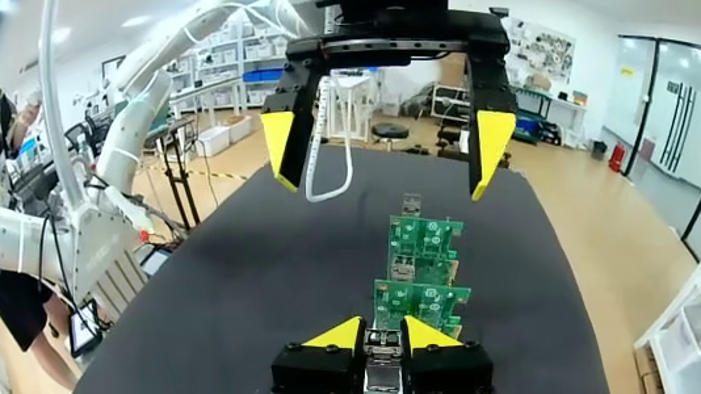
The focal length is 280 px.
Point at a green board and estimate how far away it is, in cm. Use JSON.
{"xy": [398, 300], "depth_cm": 19.1}
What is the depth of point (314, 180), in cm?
59.5
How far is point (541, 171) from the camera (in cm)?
274.4
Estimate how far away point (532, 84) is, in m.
3.615
